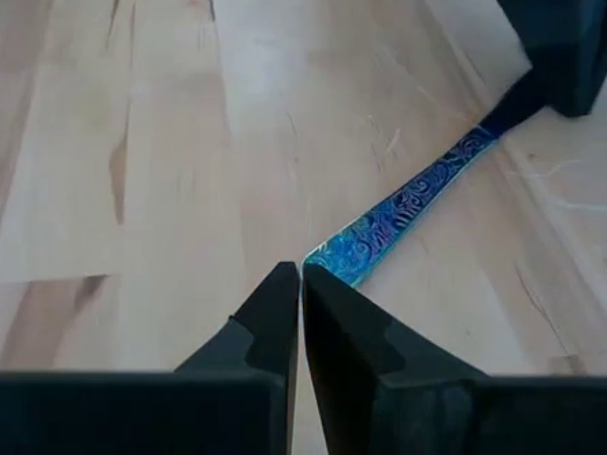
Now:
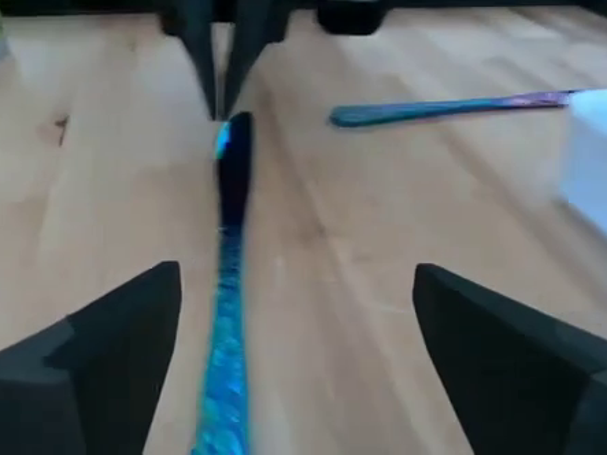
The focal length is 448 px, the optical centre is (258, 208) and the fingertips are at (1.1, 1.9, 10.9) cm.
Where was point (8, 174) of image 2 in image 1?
[173, 49]
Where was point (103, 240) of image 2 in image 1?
[290, 125]
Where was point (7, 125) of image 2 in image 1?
out of view
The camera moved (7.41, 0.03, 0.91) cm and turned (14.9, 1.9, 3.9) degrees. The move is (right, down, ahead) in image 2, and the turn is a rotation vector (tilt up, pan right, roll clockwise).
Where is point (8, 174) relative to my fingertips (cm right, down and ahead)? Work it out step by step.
Match in image 1: (173, 49)
Lens distortion: small
Without the rotation = (173, 49) rotated by (-14.9, -1.9, -3.9) degrees = (156, 177)
Disparity in x = 156 − 8 = 148 px
Pixels from centre = 156 − 258 = -102 px
Depth = (focal length × move right − pixels from centre × move ahead) ÷ disparity = (448 × 7.41 − (-102) × 0.91) ÷ 148 = (3319.68 − (-92.82)) ÷ 148 = 3412.5 ÷ 148 = 23.1 cm
Right of the camera = (x − centre x) × depth ÷ focal length = (8 − 258) × 23.1 ÷ 448 = -12.9 cm
Down from the camera = (y − centre y) × depth ÷ focal length = (174 − 208) × 23.1 ÷ 448 = -1.8 cm
From the fingertips = (right, down, depth) − fingertips = (-12.9, -1.8, 23.1) − (1.1, 1.9, 10.9) = (-14.0, -3.7, 12.2) cm
Would closing now pinch that exact spot? no
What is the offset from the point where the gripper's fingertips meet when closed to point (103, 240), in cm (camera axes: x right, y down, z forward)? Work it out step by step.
Match in image 1: (290, 125)
Lens distortion: small
Without the rotation = (290, 125) rotated by (-14.9, -1.9, -3.9) degrees = (273, 241)
Disparity in x = 273 − 103 = 170 px
Pixels from centre = 273 − 258 = 15 px
Depth = (focal length × move right − pixels from centre × move ahead) ÷ disparity = (448 × 7.41 − 15 × 0.91) ÷ 170 = (3319.68 − 13.65) ÷ 170 = 3306.03 ÷ 170 = 19.4 cm
Right of the camera = (x − centre x) × depth ÷ focal length = (103 − 258) × 19.4 ÷ 448 = -6.7 cm
Down from the camera = (y − centre y) × depth ÷ focal length = (240 − 208) × 19.4 ÷ 448 = 1.4 cm
From the fingertips = (right, down, depth) − fingertips = (-6.7, 1.4, 19.4) − (1.1, 1.9, 10.9) = (-7.8, -0.5, 8.5) cm
Would closing now pinch that exact spot? no
